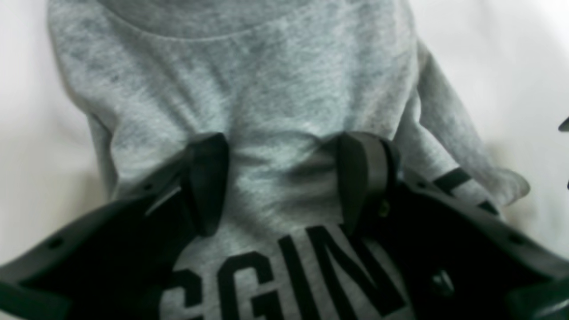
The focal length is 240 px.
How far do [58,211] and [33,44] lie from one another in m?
0.078

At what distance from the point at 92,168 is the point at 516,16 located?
246 mm

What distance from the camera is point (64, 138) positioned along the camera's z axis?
10.7 cm

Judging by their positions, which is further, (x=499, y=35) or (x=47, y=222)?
(x=499, y=35)

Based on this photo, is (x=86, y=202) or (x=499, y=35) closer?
(x=86, y=202)

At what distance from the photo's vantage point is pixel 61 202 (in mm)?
102

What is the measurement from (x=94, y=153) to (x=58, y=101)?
0.031 m

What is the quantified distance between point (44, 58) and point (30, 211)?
0.068 metres

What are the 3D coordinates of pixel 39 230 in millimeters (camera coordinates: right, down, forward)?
(-105, 28, 99)

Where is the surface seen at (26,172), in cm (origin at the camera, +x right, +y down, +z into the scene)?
(-11.3, 0.4, 10.1)

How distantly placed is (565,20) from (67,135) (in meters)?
0.286

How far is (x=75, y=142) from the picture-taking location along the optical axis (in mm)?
106

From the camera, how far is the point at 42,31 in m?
0.109

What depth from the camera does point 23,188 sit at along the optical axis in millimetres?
100

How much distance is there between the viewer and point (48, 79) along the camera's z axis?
0.351 feet

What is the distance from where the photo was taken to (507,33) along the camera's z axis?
14.3 centimetres

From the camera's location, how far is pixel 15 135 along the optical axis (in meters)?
0.102

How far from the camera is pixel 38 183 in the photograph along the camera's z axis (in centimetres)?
10.2

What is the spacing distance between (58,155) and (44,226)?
3.1 cm

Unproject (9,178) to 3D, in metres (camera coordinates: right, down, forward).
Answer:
(-0.119, 0.007, 0.100)
